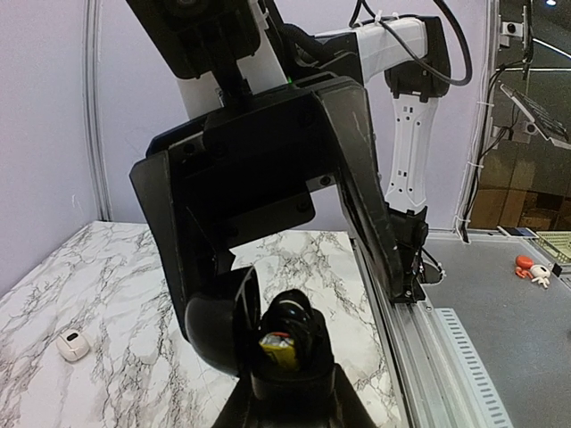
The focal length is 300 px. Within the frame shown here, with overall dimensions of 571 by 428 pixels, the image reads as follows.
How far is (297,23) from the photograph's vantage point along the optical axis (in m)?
0.577

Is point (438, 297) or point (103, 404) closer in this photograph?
point (103, 404)

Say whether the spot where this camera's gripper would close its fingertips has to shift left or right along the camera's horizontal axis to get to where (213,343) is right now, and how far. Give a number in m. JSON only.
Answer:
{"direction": "left", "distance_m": 0.018}

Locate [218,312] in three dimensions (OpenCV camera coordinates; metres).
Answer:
(-0.017, 0.022, 0.068)

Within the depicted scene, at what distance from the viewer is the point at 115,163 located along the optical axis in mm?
733

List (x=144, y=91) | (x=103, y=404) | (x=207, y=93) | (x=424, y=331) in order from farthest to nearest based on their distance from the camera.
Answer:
(x=144, y=91), (x=424, y=331), (x=103, y=404), (x=207, y=93)

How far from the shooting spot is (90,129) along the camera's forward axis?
67.3 centimetres

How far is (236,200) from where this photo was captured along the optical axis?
0.145 metres

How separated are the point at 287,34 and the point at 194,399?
37.9cm

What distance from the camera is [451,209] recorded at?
2.429 ft

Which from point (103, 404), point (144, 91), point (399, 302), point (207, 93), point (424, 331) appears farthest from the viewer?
point (144, 91)

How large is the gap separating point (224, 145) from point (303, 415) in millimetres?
104

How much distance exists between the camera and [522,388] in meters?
0.291

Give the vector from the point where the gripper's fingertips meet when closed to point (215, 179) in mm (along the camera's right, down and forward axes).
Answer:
(-36, -72, 43)

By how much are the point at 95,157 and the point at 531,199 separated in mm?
3413

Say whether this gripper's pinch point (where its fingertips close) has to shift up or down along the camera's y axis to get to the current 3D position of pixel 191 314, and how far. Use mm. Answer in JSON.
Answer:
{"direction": "up", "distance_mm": 29}

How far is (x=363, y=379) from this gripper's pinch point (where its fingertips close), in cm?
30.0

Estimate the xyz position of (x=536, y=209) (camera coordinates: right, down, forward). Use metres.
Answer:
(2.553, -0.113, 2.414)

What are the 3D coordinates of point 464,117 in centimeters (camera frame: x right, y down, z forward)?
(43.4, -25.7, 63.9)

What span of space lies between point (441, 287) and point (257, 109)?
539mm

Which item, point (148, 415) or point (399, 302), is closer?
point (148, 415)

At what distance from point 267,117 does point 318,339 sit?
8.7cm

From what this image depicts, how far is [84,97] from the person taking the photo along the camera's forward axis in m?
0.631

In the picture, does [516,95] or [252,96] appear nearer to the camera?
[252,96]

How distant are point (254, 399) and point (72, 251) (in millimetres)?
708

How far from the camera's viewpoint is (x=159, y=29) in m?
0.080

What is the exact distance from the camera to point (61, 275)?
48.6 cm
